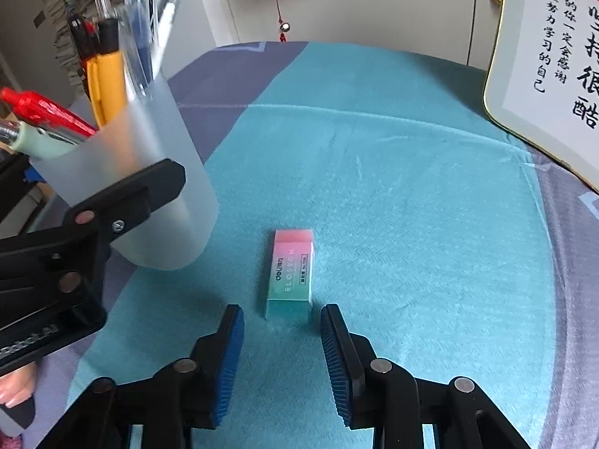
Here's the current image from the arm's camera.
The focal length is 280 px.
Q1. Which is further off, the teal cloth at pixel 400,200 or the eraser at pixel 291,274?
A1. It would be the teal cloth.

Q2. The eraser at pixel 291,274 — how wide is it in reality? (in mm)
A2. Probably around 20 millimeters.

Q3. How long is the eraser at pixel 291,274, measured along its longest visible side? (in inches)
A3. Somewhere around 1.8 inches.

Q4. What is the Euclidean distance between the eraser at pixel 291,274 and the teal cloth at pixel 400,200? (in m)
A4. About 0.080 meters, straight-line.

